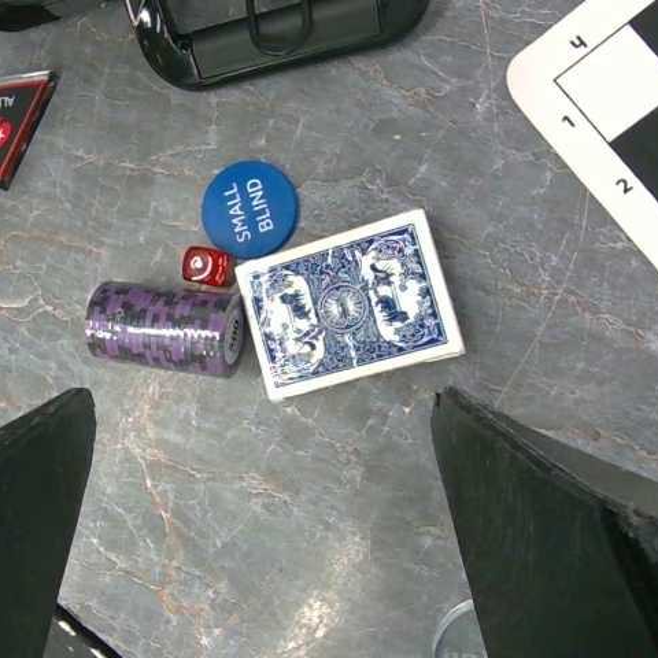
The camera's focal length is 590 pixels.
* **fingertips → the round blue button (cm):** 17
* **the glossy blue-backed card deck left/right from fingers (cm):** 4 right
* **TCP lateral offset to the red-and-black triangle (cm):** 14 left
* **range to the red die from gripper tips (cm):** 15
